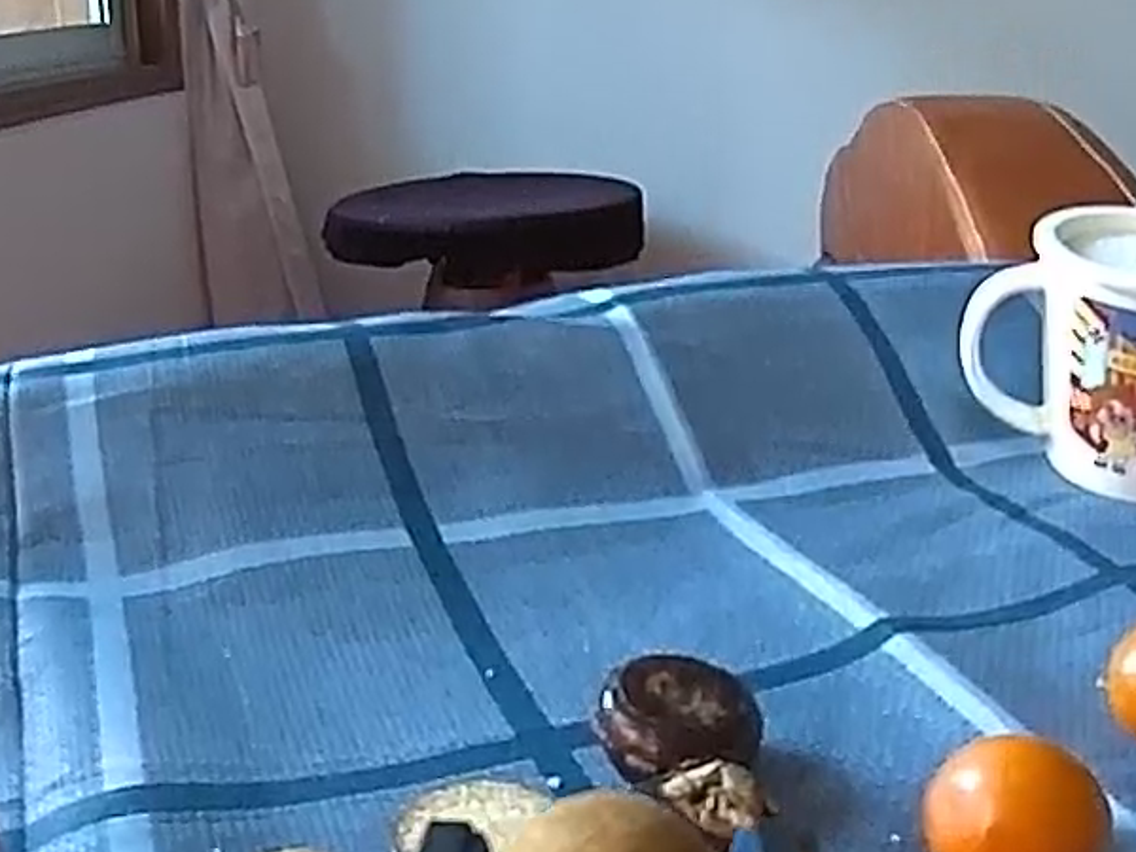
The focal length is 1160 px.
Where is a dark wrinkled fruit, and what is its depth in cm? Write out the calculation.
Position in the image: (667, 716)
Edge pixels: (595, 728), (755, 700)
Size in pixels = sqrt((755 - 595)**2 + (728 - 700)**2) = 162 px
Actual size ~ 3.9 cm
Depth = focal length * actual size / size in pixels = 1160 * 3.9 / 162 = 27.9 cm
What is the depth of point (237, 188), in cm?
223.1
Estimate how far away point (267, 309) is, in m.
2.349
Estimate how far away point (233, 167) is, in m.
2.211
